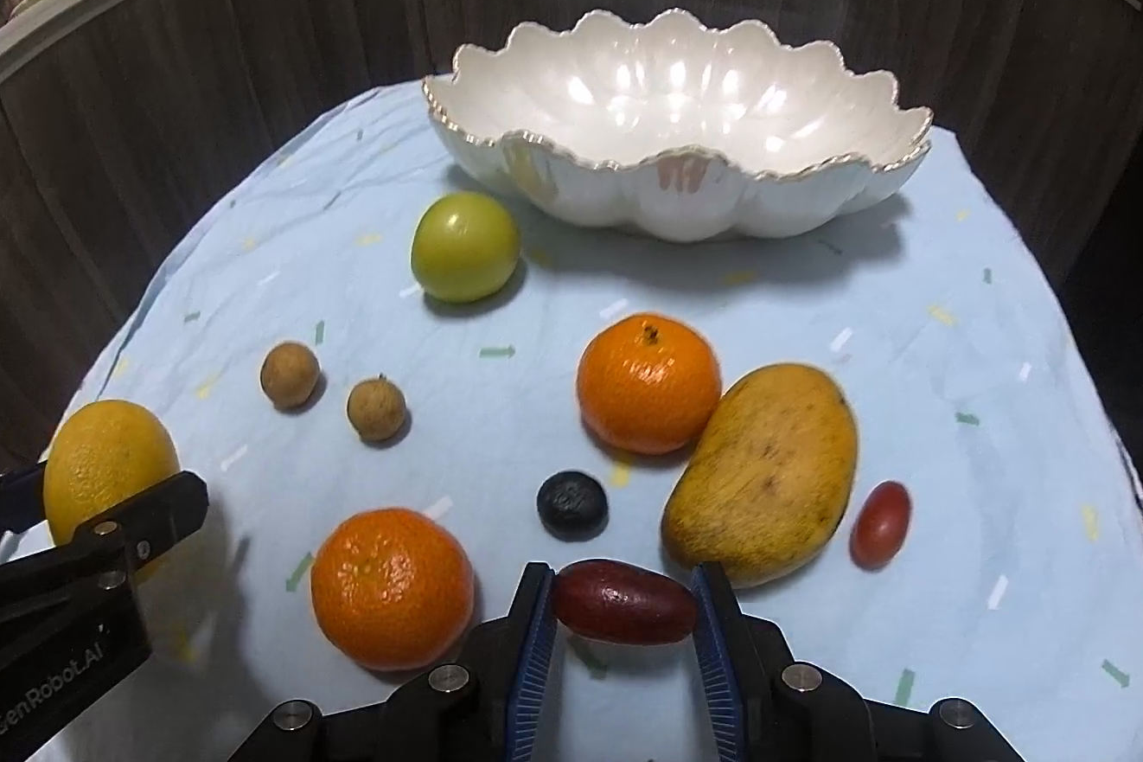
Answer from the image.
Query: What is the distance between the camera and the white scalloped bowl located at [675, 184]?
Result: 17.9cm
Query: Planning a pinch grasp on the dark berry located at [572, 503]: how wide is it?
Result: 2.1cm
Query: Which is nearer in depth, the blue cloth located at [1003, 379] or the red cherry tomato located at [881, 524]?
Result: The red cherry tomato
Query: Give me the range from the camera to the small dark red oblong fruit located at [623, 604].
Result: 10.6cm
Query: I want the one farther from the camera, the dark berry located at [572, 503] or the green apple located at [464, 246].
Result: The green apple
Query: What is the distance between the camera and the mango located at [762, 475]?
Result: 13.8cm
